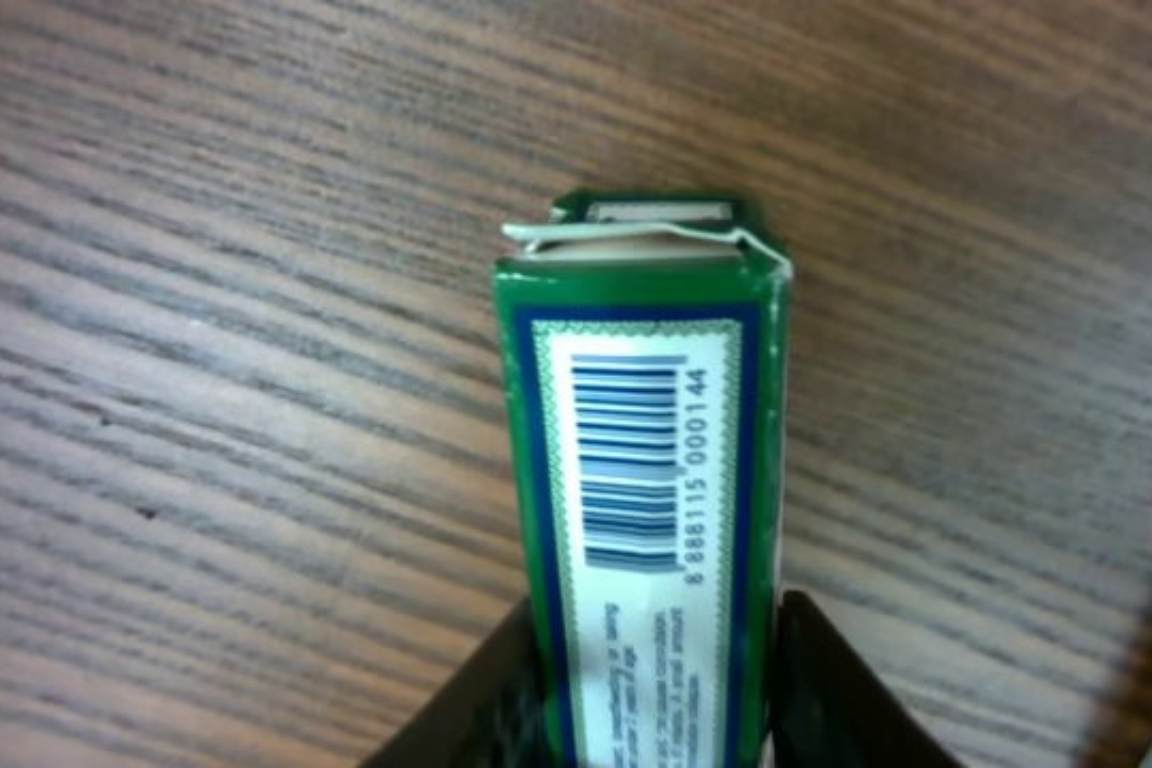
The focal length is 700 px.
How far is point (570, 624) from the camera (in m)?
0.079
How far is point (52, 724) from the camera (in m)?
0.122
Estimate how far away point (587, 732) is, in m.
0.085
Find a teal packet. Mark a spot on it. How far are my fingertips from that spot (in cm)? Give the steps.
Where the fingertips would meet: pixel (662, 631), depth ≈ 9.5 cm
Teal packet: pixel (641, 286), depth ≈ 6.5 cm
Forward = object depth − fingertip depth = 6.5 − 9.5 = -3.0 cm
Right of the fingertips ≈ -0.2 cm
Down from the fingertips ≈ -4.3 cm
Distance = √(forward² + right² + down²) = √((-3.0)² + (-0.2)² + (-4.3)²) = 5.2 cm
